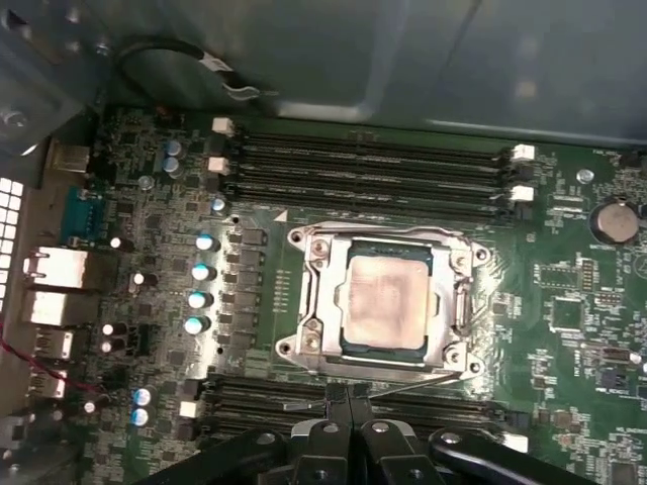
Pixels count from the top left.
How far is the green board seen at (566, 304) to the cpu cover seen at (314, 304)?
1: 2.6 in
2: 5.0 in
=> 2
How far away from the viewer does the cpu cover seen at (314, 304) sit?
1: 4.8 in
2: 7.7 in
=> 2
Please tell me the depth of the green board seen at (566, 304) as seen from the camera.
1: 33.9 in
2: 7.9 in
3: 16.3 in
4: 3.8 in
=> 2
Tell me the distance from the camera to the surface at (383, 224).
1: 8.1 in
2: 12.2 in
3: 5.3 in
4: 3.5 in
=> 1
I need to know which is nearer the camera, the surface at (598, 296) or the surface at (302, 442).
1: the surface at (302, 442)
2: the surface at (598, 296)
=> 1
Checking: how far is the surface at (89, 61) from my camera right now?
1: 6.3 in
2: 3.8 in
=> 1
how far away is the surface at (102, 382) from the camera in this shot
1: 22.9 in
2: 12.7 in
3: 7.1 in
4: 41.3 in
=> 3
